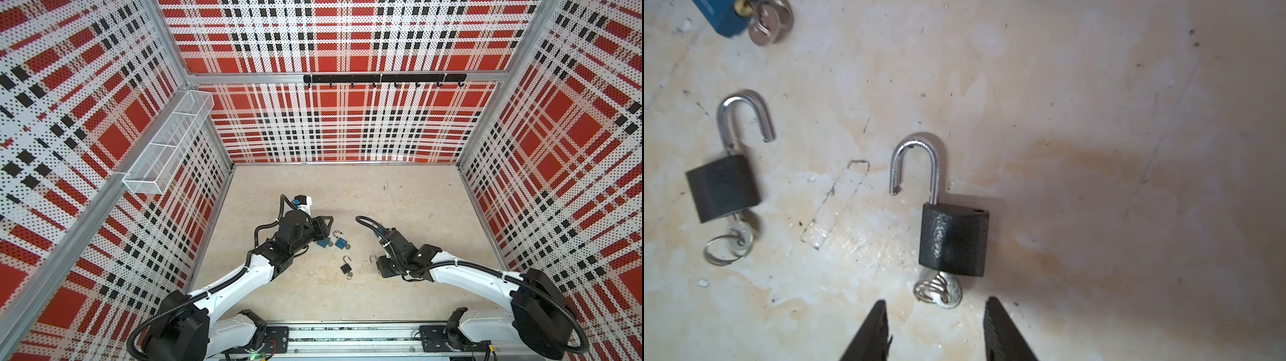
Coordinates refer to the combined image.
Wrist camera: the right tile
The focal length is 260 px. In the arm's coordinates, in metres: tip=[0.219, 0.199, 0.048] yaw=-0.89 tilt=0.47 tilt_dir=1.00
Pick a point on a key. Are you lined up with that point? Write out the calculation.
Key: pixel (729, 243)
Spot straight below the gripper: (943, 273)
Gap right in the picture: about -0.120 m
Gap up in the picture: about 0.011 m
Picture right, in the arm's axes = (cos(yaw), sin(yaw)) = (cos(-0.89), sin(-0.89)) = (0.629, -0.777)
Picture up, in the arm's axes = (-sin(yaw), cos(yaw)) = (0.777, 0.629)
Move = gap right * picture right + gap up * picture up = -0.120 * (0.629, -0.777) + 0.011 * (0.777, 0.629) = (-0.067, 0.100) m
Goal = tip + move = (0.219, 0.199) + (-0.067, 0.100) = (0.152, 0.299) m
Length of the move = sqrt((-0.067)^2 + 0.100^2) = 0.120 m
Lined up (within 0.02 m)? 0.120 >= 0.02, so no
